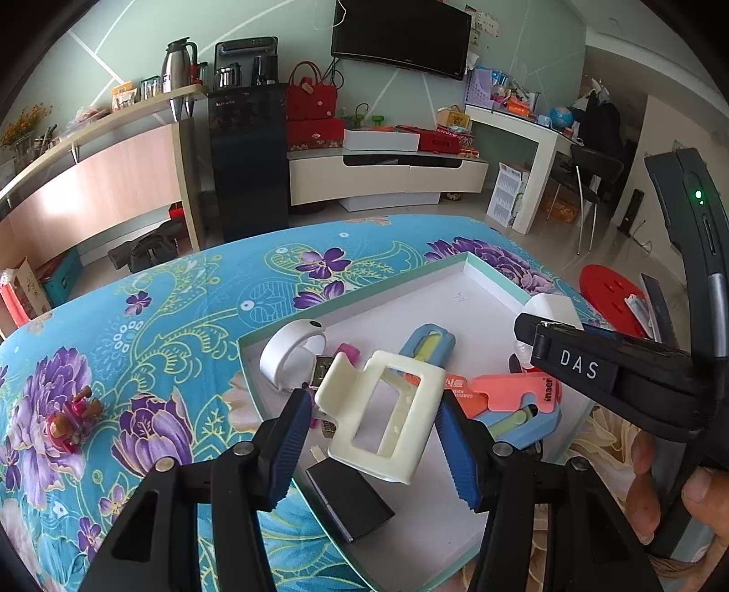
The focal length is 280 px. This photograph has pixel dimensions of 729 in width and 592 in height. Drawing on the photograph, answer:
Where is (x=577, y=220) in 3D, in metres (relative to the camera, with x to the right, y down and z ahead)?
(1.993, -0.970, 2.013)

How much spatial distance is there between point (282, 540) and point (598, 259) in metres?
2.412

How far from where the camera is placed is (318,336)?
0.231 m

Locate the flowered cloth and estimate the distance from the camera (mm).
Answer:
(159,328), 244 mm

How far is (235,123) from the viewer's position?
80.0cm

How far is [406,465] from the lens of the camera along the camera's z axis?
0.311ft

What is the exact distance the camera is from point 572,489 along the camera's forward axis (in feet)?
0.161

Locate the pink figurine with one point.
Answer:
(68,421)

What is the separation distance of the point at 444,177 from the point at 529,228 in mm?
668

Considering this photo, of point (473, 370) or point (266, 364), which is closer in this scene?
point (266, 364)

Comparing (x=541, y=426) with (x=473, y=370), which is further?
(x=473, y=370)

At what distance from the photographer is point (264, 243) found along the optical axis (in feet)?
1.181

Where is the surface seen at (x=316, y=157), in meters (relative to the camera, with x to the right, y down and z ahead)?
(-0.242, -0.743, 1.102)

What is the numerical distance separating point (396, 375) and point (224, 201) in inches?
48.19

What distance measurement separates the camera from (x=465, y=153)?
1.541 m

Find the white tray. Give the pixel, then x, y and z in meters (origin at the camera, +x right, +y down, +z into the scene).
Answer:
(474, 310), at (0.119, -0.012, 0.304)

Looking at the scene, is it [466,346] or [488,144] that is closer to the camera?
[466,346]

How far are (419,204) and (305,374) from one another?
1.645 meters

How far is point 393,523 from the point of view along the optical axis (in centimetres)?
15.1

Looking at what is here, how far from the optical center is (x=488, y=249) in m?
0.406
